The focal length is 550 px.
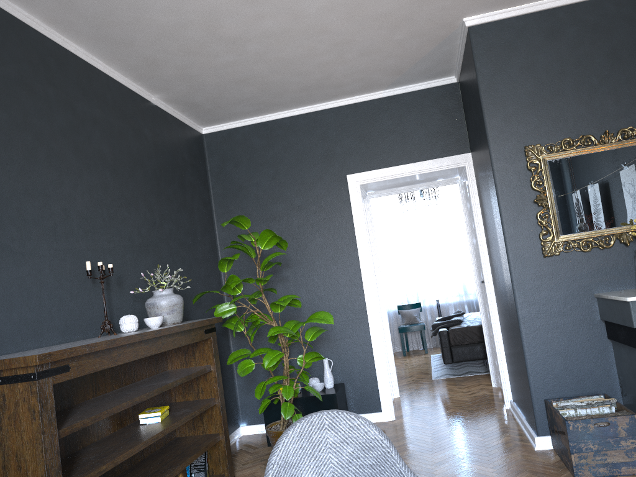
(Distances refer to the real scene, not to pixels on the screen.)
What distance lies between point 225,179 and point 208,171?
0.64 ft

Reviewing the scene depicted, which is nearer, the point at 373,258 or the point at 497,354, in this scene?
the point at 497,354

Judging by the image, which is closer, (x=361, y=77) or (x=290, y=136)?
(x=361, y=77)

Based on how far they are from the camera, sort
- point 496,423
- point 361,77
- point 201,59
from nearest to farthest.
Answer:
point 201,59 < point 496,423 < point 361,77

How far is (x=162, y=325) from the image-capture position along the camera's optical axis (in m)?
3.49

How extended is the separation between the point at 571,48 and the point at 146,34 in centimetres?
283

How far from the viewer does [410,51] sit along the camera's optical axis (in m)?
4.33

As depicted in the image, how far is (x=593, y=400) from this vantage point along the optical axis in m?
3.35

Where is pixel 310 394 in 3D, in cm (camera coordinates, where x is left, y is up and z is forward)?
(6, -125, 468)

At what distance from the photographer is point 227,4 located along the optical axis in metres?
3.26

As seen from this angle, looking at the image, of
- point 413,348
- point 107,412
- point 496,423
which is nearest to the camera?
point 107,412

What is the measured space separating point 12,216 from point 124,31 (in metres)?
1.39

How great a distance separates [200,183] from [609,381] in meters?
3.73

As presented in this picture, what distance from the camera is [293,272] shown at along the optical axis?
17.2ft

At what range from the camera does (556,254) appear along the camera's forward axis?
3.70 metres

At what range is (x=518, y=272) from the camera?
3759mm

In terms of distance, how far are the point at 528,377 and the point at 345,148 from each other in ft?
8.56

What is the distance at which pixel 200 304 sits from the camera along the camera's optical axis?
4786 millimetres

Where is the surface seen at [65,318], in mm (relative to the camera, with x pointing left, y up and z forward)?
(1371, -386, 2990)

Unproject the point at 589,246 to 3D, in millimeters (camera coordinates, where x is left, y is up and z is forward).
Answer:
(-1794, 7, 3644)

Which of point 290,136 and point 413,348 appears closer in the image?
point 290,136

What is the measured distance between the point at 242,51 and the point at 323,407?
286 cm

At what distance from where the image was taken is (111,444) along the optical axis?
289 centimetres
